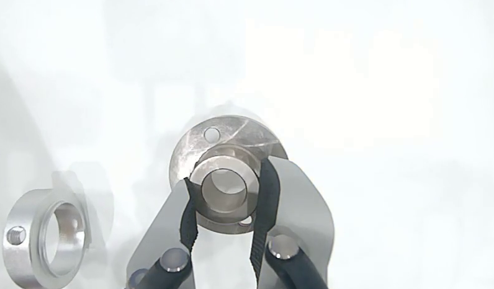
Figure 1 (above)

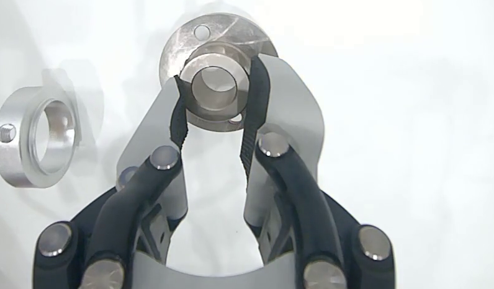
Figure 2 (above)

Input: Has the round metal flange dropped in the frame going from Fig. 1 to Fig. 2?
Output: no
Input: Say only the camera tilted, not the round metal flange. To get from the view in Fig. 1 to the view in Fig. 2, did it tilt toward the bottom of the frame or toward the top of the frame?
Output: toward the bottom of the frame
